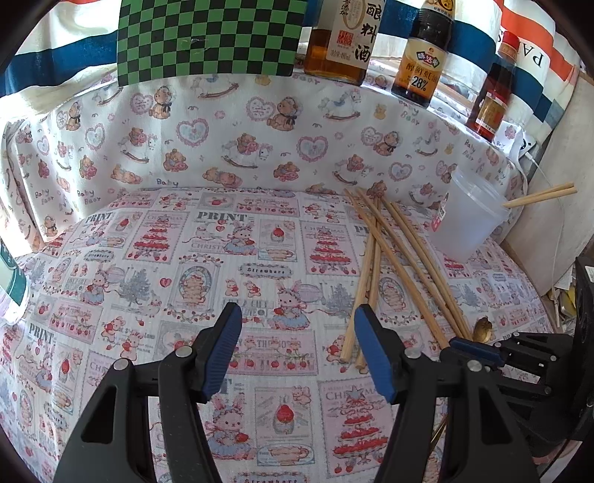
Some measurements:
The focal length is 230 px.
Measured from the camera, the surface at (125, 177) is 9 inches away.
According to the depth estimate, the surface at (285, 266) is 8 inches from the camera.
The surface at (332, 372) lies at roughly 6 inches from the camera.
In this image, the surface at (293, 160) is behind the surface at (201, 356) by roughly 7 inches.
